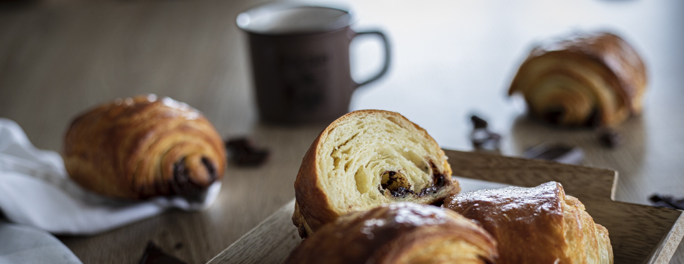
Input: Say the depth of the baked pastry spiral located at (368, 169). No need to be exact.
Output: 42 cm.
Input: Estimate the real-world distance between the chocolate chunk located at (556, 154) and the baked pastry spiral located at (368, 169). No need to be exact.
Output: 21 cm.
Input: What is the Euclidean distance between the surface at (271, 19) and the chocolate filling located at (405, 187)? No need to be exact.
Output: 30 cm.
Input: Let me know how far beyond the chocolate filling located at (405, 187) the surface at (628, 73) sits along the viewing direction. No need to be exact.
Output: 21 cm.
Input: Measure the straight-line distance from the surface at (69, 213) to the surface at (213, 150). No need to be exact.
Output: 10 cm.
